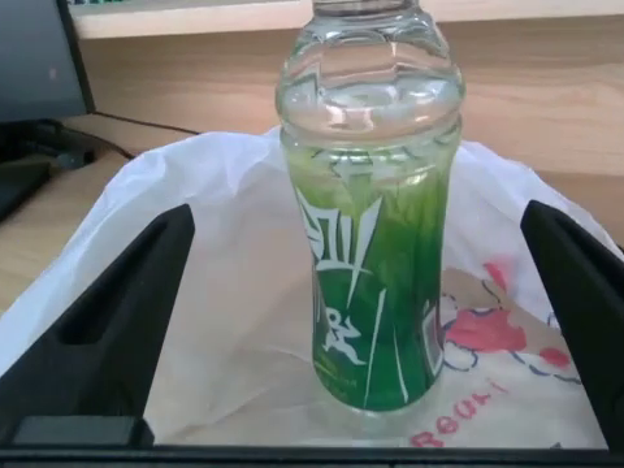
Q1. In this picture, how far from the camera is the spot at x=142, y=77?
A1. The estimated depth of the spot at x=142, y=77 from the camera is 0.499 metres.

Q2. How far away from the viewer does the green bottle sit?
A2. The camera's distance to the green bottle comes out to 0.147 metres.

